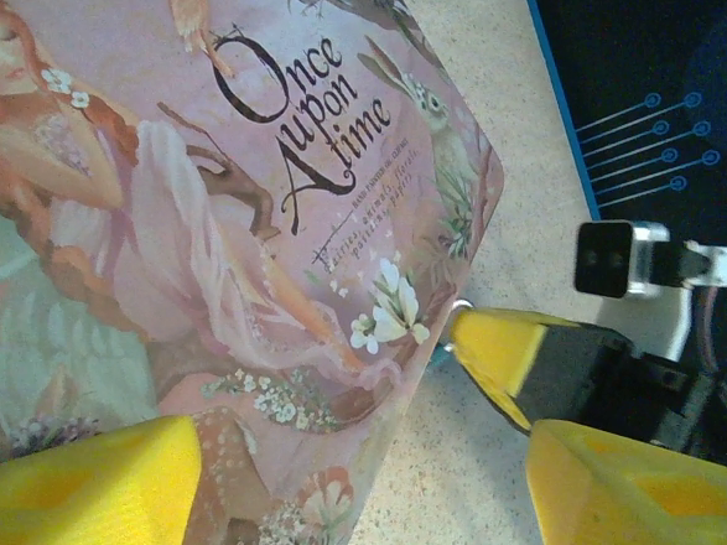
Estimate the camera's range to the spot at pixel (598, 458). [meters] No need to be exact.
0.07 m.
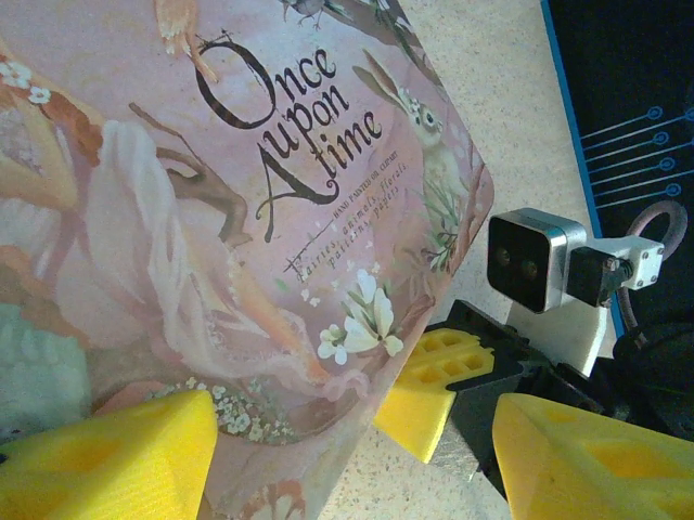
Estimate the camera's range to the spot at pixel (535, 203). [meters] No need to be exact.
0.47 m.
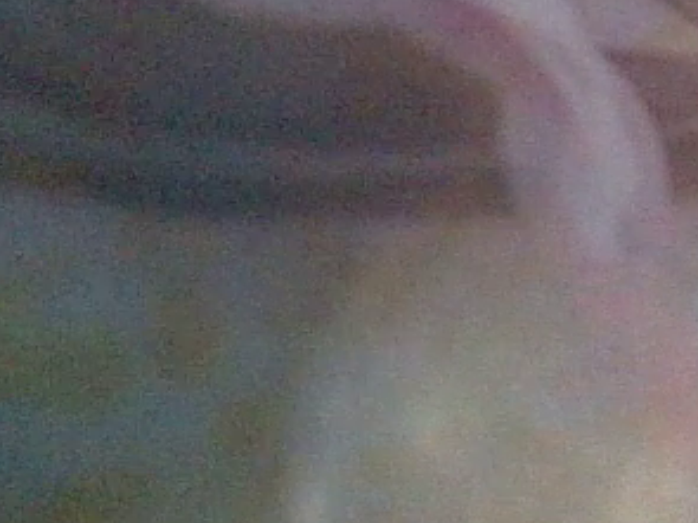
Estimate the camera's range to the spot at pixel (204, 57). [meters] No need to be exact.
0.05 m.
